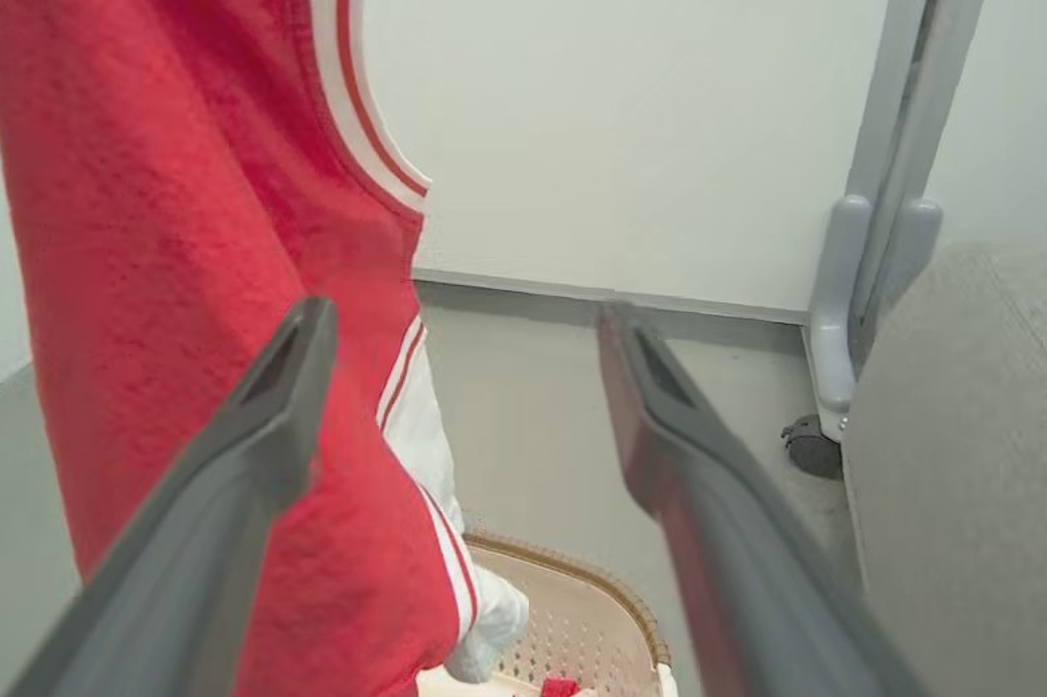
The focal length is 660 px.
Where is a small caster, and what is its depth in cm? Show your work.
Pixel: (814, 454)
Endpoints: (793, 424), (834, 478)
Size in pixels = sqrt((834 - 793)**2 + (478 - 424)**2) = 68 px
True size ~ 6.6 cm
Depth = focal length * true size / size in pixels = 660 * 6.6 / 68 = 64.1 cm
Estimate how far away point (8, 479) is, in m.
0.784
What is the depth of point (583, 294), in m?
0.890
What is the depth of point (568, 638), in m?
0.475
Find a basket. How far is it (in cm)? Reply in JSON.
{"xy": [588, 641], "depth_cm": 46.5}
